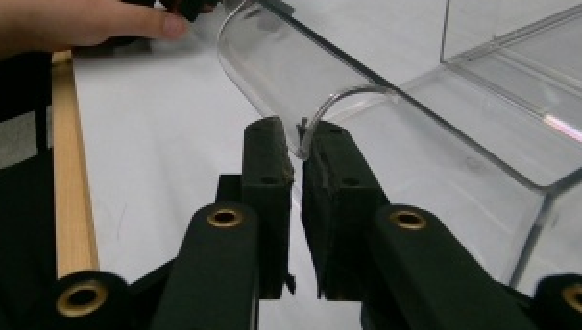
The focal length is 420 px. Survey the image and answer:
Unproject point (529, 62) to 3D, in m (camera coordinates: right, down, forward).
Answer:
(0.144, -0.063, 0.260)

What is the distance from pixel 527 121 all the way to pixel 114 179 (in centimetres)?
22.3

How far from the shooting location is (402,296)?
0.064 meters

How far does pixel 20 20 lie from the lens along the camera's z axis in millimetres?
289

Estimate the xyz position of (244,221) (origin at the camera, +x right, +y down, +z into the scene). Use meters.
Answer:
(-0.008, 0.009, 0.071)

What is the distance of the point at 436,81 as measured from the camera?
25.9 cm

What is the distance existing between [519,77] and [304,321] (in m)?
0.191

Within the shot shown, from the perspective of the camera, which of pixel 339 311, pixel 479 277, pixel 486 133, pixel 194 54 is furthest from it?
pixel 194 54

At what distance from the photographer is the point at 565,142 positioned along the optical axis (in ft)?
0.693

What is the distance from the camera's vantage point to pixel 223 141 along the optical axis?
0.788 feet

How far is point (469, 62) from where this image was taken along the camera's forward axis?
0.266 m

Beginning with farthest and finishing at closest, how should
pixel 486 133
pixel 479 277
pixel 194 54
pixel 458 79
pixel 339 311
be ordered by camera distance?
1. pixel 194 54
2. pixel 458 79
3. pixel 486 133
4. pixel 339 311
5. pixel 479 277

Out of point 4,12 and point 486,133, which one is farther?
point 4,12

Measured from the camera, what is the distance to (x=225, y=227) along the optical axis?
6.9 centimetres

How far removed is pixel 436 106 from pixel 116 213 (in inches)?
7.26

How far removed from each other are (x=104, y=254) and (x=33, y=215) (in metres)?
0.122

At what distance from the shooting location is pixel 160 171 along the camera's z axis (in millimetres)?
227

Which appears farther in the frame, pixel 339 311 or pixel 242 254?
pixel 339 311

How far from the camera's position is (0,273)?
24.4cm

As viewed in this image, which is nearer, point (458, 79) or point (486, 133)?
point (486, 133)

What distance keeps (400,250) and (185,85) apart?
251 mm

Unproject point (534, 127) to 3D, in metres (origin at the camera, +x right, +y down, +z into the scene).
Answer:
(0.124, -0.020, 0.221)

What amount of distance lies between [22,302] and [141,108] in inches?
5.33
